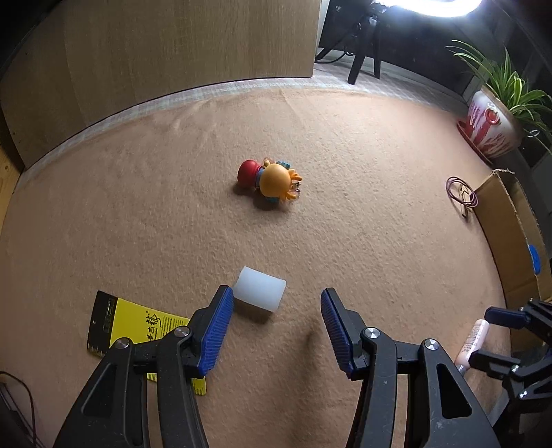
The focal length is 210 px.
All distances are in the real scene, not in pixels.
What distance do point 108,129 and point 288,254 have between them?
0.300 meters

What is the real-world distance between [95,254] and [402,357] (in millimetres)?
223

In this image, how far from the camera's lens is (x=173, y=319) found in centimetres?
12.5

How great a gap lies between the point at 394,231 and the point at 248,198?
0.135 m

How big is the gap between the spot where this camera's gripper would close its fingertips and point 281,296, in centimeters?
0.5

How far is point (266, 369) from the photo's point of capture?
0.121 metres

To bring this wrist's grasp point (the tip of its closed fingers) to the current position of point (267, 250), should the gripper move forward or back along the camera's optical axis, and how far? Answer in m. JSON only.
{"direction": "forward", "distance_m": 0.027}

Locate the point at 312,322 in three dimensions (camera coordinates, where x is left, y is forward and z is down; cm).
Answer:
(-2.4, 13.8, 6.0)

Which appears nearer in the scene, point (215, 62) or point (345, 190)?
point (345, 190)

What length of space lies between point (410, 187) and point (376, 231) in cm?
8.8

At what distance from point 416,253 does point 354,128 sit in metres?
0.174

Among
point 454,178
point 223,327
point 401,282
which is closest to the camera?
point 223,327

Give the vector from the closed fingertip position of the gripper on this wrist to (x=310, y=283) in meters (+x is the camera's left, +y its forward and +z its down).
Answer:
(-0.024, 0.019, 0.000)

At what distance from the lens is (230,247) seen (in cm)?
15.5

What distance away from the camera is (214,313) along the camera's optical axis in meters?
0.093

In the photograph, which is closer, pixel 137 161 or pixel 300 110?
pixel 137 161

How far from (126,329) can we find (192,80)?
0.333m

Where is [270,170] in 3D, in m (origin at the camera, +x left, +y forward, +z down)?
(0.005, 0.161, -0.051)

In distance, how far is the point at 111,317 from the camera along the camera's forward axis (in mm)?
117

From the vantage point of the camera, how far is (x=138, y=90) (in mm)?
215

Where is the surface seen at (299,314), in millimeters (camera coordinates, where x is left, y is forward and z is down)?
(-15, 139, 55)

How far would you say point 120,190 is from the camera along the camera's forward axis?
0.165 m

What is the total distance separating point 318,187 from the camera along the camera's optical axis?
18.8 cm

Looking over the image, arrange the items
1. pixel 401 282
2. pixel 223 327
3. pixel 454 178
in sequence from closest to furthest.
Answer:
pixel 223 327
pixel 401 282
pixel 454 178

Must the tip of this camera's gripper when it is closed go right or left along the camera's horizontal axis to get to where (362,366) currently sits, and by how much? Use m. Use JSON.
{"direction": "right", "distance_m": 0.032}

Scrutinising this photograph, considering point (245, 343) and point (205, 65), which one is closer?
point (245, 343)

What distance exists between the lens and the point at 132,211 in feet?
0.516
